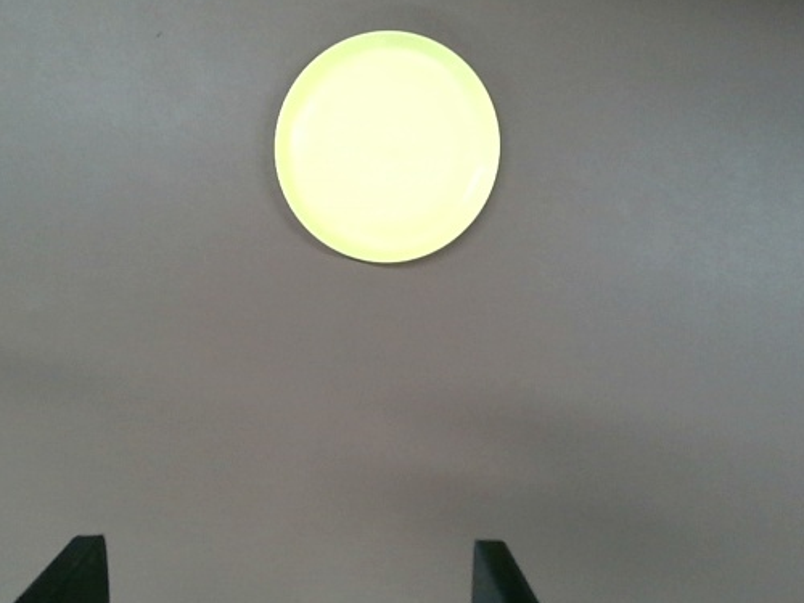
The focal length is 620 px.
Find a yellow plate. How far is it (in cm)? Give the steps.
Position in the image: (386, 140)
Opposite edges: (387, 31), (387, 261)
Size in the image = 261 - 31 = 230 px
Actual size ≈ 18.6 cm
Depth = focal length × actual size / size in the image = 620 × 18.6 / 230 = 50.1 cm
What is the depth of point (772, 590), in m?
0.573
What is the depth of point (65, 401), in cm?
56.9
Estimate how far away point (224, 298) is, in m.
0.550
